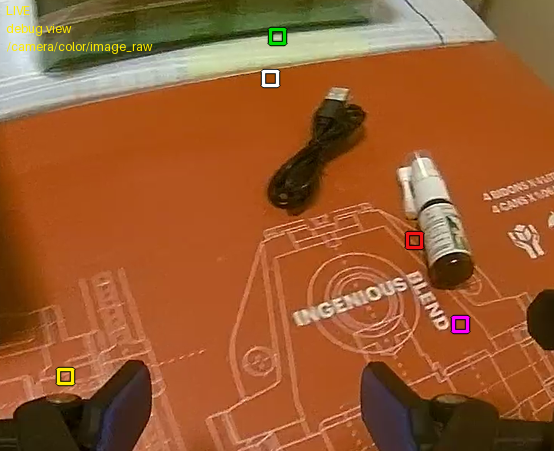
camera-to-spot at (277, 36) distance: 0.425m
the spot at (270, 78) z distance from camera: 0.399m
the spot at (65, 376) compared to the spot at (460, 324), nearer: the spot at (65, 376)
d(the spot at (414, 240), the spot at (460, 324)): 0.058m
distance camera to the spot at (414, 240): 0.334m
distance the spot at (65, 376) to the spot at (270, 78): 0.249m
